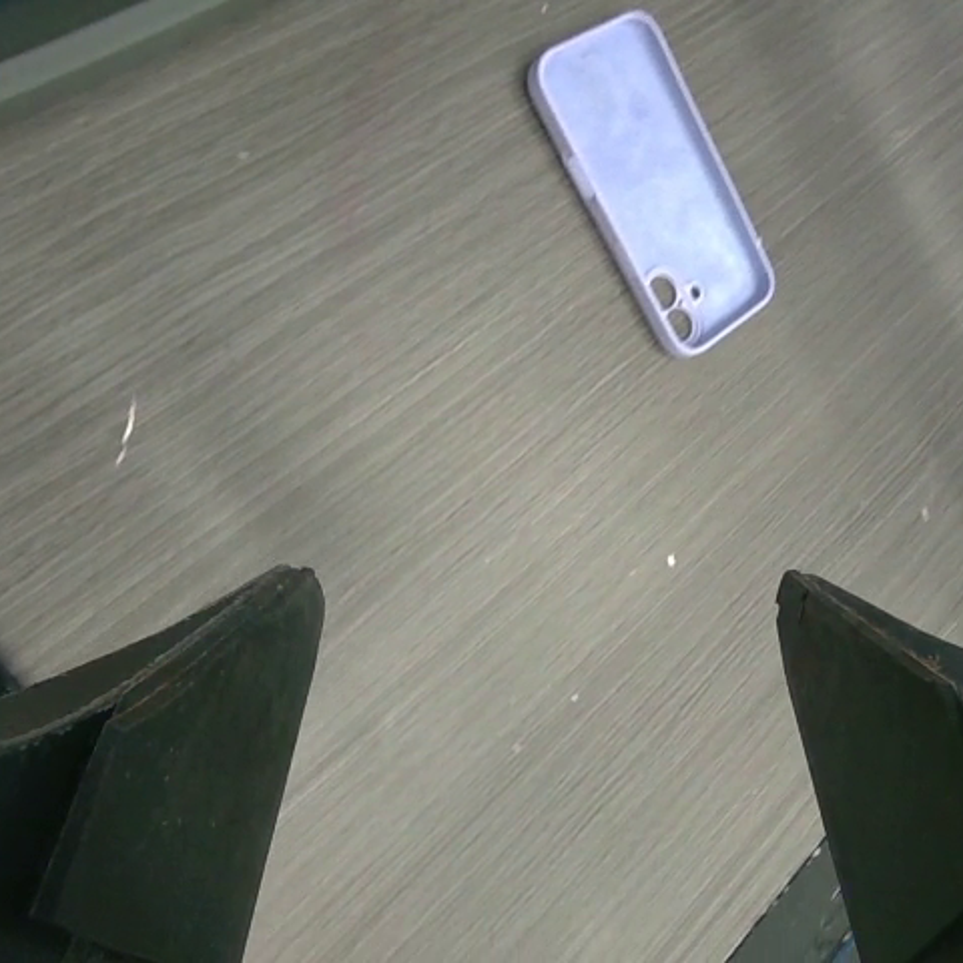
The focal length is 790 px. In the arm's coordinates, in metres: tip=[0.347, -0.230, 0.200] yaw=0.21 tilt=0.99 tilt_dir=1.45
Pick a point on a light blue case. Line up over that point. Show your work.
Light blue case: at (614, 105)
Where the gripper would land: (347, 545)
Offset right in the picture ≈ 0.118 m
Offset up in the picture ≈ 0.202 m
Picture right, in the arm's axes = (cos(yaw), sin(yaw)) = (cos(0.21), sin(0.21)) = (0.978, 0.208)
Picture up, in the arm's axes = (-sin(yaw), cos(yaw)) = (-0.208, 0.978)
Move = offset right × picture right + offset up × picture up = 0.118 × (0.978, 0.208) + 0.202 × (-0.208, 0.978) = (0.073, 0.222) m
New position = tip + move = (0.347, -0.230) + (0.073, 0.222) = (0.420, -0.008) m
Length of the move = √(0.073² + 0.222²) = 0.234 m
Lined up to begin with (within 0.02 m)? 0.234 ≥ 0.02, so no
